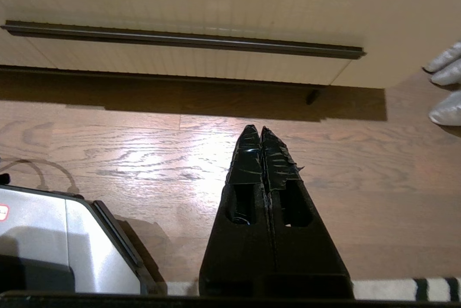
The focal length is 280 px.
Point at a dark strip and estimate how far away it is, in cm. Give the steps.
Position in the image: (21, 29)
Opposite edges: (1, 27), (365, 54)
Size in pixels = √((365 − 1)² + (54 − 27)²) = 365 px
Real size ≈ 59.0 cm
Depth = focal length × real size / size in pixels = 280 × 59.0 / 365 = 45.3 cm
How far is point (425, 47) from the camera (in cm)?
46.9
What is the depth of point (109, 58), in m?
0.545
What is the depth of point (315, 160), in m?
0.710
